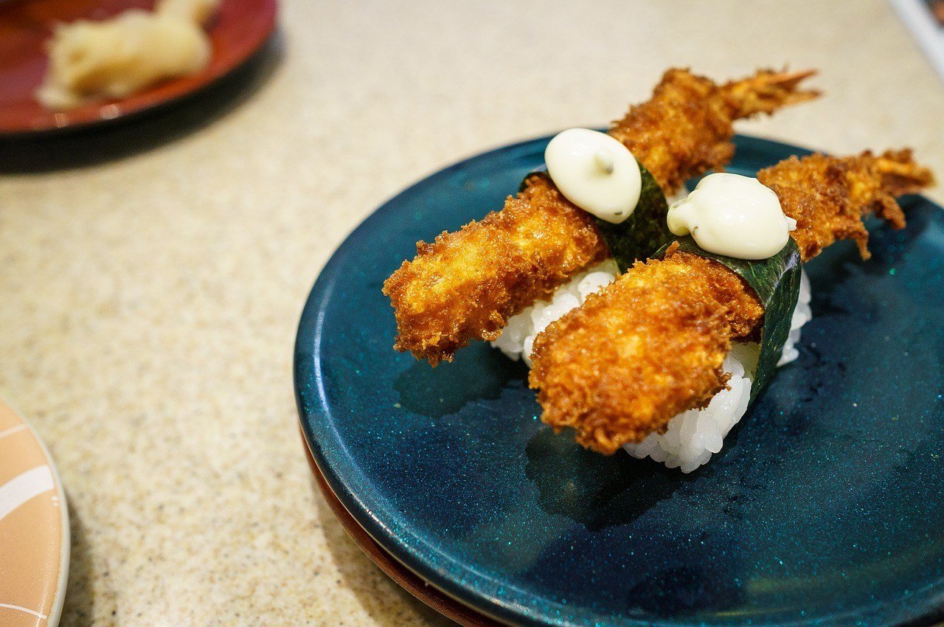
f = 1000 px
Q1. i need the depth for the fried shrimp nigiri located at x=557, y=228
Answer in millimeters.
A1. Roughly 190 millimeters

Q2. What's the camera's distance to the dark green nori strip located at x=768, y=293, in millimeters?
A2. Roughly 173 millimeters

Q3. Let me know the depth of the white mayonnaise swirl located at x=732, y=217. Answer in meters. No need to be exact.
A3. Roughly 0.17 meters

